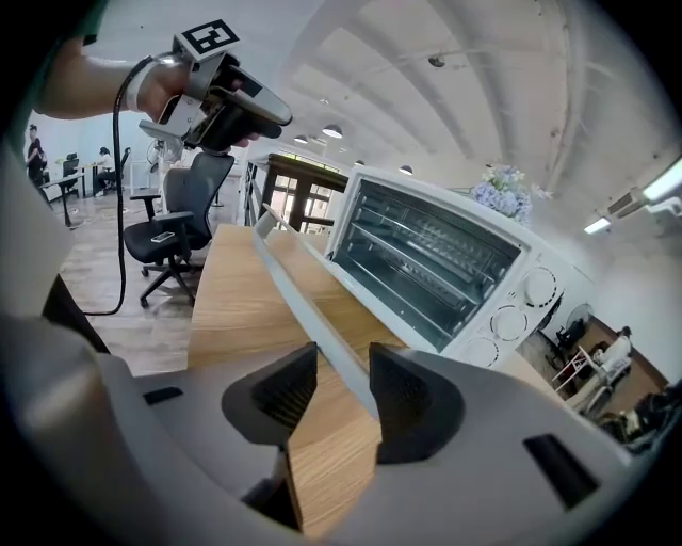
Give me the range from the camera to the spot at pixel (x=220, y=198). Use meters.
Roughly 2.772 meters.
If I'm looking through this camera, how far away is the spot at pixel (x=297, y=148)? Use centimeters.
Close to 595.4 centimeters.
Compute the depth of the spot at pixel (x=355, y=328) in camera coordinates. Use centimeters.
Estimated at 28.5 centimeters.
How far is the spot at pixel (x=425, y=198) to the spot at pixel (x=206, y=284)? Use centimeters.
About 40.7 centimeters apart.
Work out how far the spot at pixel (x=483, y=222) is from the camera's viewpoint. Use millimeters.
Approximately 177 millimeters.
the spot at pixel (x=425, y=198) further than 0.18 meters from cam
Yes.
